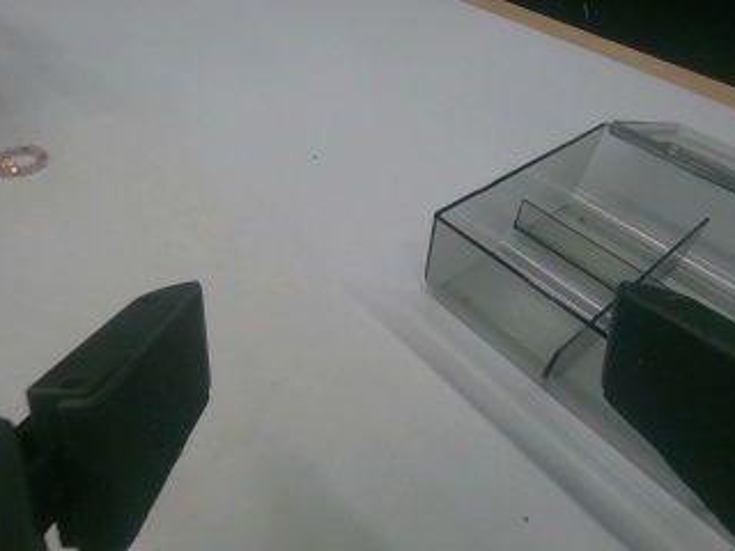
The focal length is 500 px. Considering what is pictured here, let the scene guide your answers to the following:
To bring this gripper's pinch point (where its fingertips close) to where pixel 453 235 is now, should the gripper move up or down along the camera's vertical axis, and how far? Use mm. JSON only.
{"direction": "up", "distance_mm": 21}

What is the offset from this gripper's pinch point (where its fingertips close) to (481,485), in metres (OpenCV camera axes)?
(0.031, 0.061, 0.049)

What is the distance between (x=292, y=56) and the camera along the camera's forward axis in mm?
382

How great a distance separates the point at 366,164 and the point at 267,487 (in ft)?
0.612

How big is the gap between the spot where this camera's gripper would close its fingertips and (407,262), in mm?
119

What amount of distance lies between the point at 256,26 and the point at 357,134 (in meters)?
0.192

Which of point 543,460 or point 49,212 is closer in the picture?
point 543,460

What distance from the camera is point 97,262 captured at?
0.215 metres

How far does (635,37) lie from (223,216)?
6.381ft

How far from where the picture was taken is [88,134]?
11.28 inches

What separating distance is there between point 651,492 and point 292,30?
40.7 centimetres

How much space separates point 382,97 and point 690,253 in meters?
0.209

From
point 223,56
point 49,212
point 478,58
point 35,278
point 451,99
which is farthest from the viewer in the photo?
point 478,58

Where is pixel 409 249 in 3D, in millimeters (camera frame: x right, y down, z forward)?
(20, -13, 237)

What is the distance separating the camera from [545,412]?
182mm

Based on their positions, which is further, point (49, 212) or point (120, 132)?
point (120, 132)

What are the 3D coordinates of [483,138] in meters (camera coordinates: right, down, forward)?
(0.072, -0.086, 0.314)

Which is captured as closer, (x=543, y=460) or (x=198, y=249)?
(x=543, y=460)

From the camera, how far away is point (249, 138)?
0.296 m

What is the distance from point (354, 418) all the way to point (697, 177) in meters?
0.186

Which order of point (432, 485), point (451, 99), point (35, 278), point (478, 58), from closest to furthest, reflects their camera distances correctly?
1. point (432, 485)
2. point (35, 278)
3. point (451, 99)
4. point (478, 58)

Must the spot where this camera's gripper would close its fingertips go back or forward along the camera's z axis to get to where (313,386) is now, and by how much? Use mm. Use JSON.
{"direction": "forward", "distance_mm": 69}

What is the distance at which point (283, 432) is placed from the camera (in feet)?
0.552

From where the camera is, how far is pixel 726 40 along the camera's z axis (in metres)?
1.504

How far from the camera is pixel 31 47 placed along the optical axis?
1.185 ft

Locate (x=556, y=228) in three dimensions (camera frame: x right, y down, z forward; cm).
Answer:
(9.2, -2.3, 24.6)

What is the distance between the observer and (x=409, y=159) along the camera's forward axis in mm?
292
